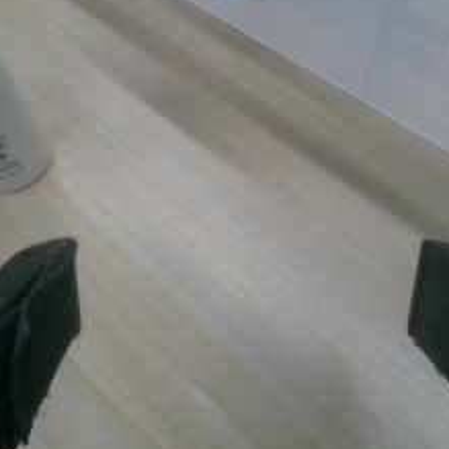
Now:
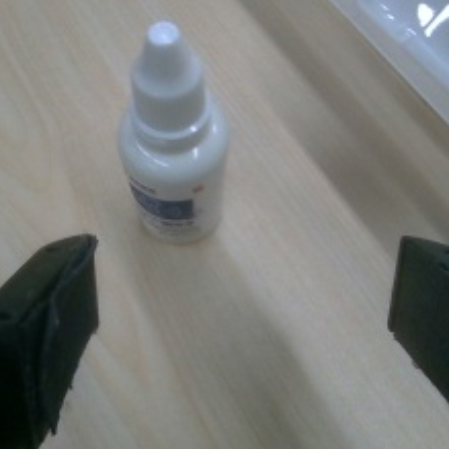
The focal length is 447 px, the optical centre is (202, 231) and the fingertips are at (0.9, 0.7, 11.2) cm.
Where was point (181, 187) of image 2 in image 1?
out of view
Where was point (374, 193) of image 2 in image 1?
[196, 109]
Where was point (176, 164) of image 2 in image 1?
out of view
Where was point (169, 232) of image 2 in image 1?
out of view
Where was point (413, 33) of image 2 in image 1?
out of view
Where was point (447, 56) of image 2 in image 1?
out of view
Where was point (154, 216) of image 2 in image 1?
out of view
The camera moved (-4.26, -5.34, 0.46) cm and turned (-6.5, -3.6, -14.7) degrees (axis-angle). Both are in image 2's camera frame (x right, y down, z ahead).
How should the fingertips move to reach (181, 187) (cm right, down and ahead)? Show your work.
Match in image 1: out of view, so can't triangulate
Estimated depth ≈ 11.8 cm
Right of the camera = (x - centre x) · depth / focal length = (181 - 202) · 11.8 / 447 = -0.6 cm
Down from the camera = (y - centre y) · depth / focal length = (187 - 231) · 11.8 / 447 = -1.2 cm
Offset = (right, down, depth) - fingertips = (-0.6, -1.2, 11.8) - (0.9, 0.7, 11.2) = (-1.5, -1.9, 0.6) cm
Between the fingers? maybe
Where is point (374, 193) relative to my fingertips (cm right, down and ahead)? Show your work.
Match in image 1: (196, 109)
Lens distortion: small
With the camera's turn undone = (196, 109) rotated by (6.5, 3.6, 14.7) degrees = (263, 59)
Disparity in y = 59 - 193 = -134 px
Pixels from centre = 59 - 231 = -172 px
Depth = (focal length · move down - pixels from centre · move ahead) / disparity = (447 · (-5.34) - (-172) · 0.46) / (-134) = (-2386.98 - (-79.12)) / (-134) = -2307.86 / (-134) = 17.2 cm
Right of the camera = (x - centre x) · depth / focal length = (374 - 202) · 17.2 / 447 = 6.6 cm
Down from the camera = (y - centre y) · depth / focal length = (193 - 231) · 17.2 / 447 = -1.5 cm
Offset = (right, down, depth) - fingertips = (6.6, -1.5, 17.2) - (0.9, 0.7, 11.2) = (5.7, -2.2, 6.0) cm
Between the fingers? no
